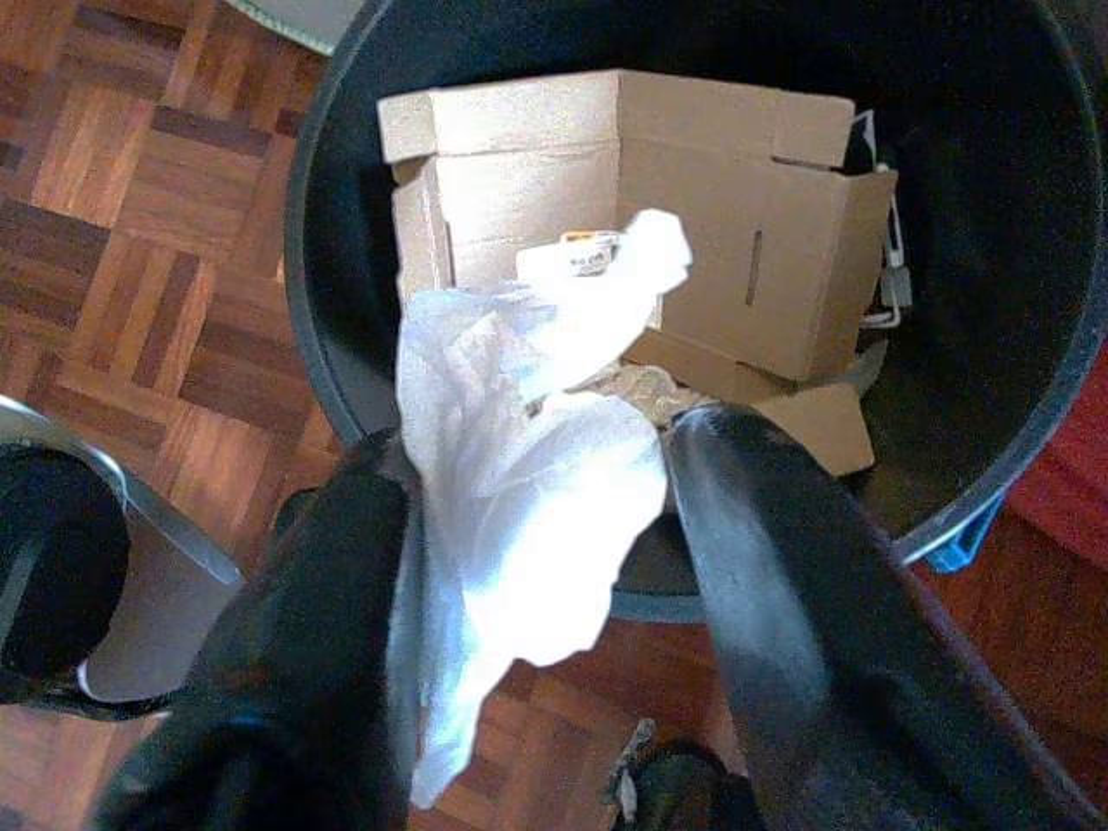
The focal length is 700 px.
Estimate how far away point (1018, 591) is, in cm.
50.5
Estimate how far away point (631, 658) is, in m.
0.57
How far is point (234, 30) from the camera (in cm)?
65.0
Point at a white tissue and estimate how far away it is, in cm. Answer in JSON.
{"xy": [544, 476], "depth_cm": 9.0}
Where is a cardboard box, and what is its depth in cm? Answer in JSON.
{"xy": [513, 163], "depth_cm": 35.8}
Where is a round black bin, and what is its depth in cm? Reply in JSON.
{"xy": [982, 90], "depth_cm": 27.9}
